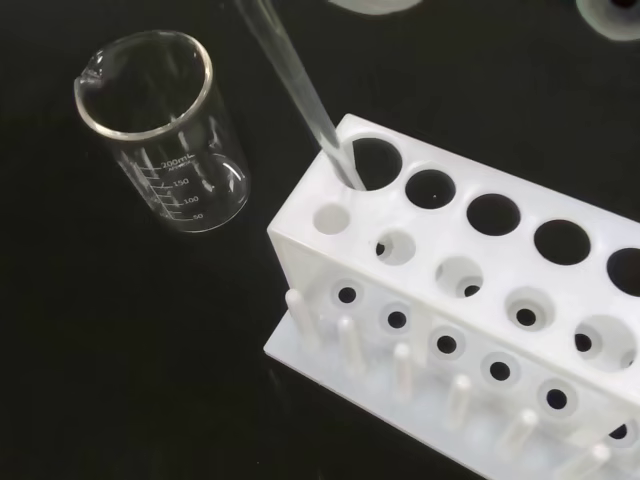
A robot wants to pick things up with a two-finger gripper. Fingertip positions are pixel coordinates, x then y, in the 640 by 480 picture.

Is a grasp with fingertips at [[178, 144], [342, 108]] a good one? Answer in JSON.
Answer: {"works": false, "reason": "slips"}

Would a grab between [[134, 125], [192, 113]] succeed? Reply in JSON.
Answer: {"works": false, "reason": "misses"}

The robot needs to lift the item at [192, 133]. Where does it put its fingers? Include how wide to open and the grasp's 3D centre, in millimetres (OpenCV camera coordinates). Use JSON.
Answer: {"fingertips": [[84, 156], [239, 82]], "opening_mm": 90, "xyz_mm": [-85, -65, 327]}

